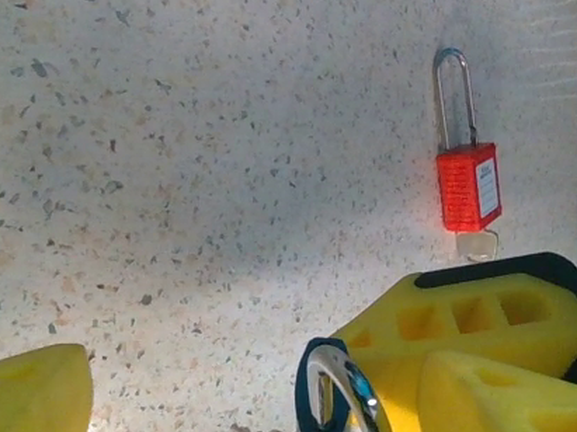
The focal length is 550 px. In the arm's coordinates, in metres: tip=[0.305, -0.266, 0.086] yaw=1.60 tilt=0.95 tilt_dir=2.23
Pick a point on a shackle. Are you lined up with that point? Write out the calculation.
Shackle: at (360, 407)
Spot straight below the gripper: (42, 311)
Error right in the picture ≈ 0.010 m
Error up in the picture ≈ -0.004 m
Picture right, in the arm's axes = (cos(yaw), sin(yaw)) = (cos(1.60), sin(1.60)) = (-0.029, 1.000)
Picture up, in the arm's axes = (-sin(yaw), cos(yaw)) = (-1.000, -0.029)
Move = error right × picture right + error up × picture up = 0.010 × (-0.029, 1.000) + (-0.004) × (-1.000, -0.029) = (0.004, 0.010) m
New position = tip + move = (0.305, -0.266) + (0.004, 0.010) = (0.309, -0.256) m
Length of the move = √(0.004² + 0.010²) = 0.011 m
Lined up (within 0.02 m)? 0.011 < 0.02, so yes
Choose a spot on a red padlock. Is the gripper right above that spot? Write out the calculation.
Red padlock: at (466, 184)
Spot straight below the gripper: (42, 311)
Error right in the picture ≈ 0.237 m
Error up in the picture ≈ 0.036 m
Picture right, in the arm's axes = (cos(yaw), sin(yaw)) = (cos(1.60), sin(1.60)) = (-0.029, 1.000)
Picture up, in the arm's axes = (-sin(yaw), cos(yaw)) = (-1.000, -0.029)
Move = error right × picture right + error up × picture up = 0.237 × (-0.029, 1.000) + 0.036 × (-1.000, -0.029) = (-0.043, 0.236) m
New position = tip + move = (0.305, -0.266) + (-0.043, 0.236) = (0.262, -0.030) m
Length of the move = √((-0.043)² + 0.236²) = 0.240 m
Lined up (within 0.02 m)? 0.240 ≥ 0.02, so no
